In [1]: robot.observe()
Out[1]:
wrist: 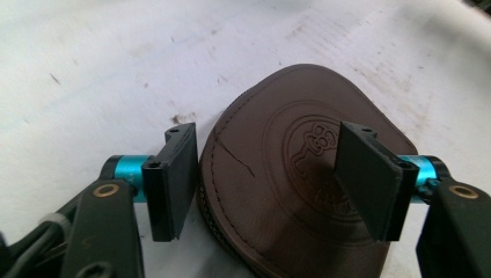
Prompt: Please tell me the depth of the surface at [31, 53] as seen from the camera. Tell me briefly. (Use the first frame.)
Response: 119 millimetres or so.

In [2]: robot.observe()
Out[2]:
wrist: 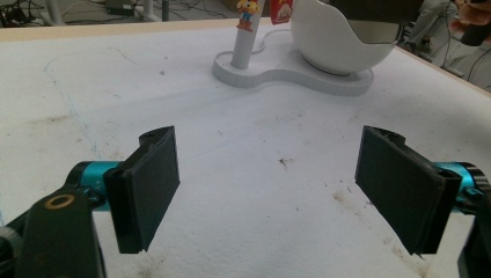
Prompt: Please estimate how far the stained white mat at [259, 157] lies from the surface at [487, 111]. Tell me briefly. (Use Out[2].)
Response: roughly 439 millimetres

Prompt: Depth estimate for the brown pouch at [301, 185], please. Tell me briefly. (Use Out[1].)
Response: Depth: 97 millimetres.

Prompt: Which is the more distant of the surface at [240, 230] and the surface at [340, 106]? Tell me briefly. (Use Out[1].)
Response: the surface at [340, 106]

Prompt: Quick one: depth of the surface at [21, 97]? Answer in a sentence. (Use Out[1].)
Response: The camera is 107 millimetres from the surface at [21, 97].

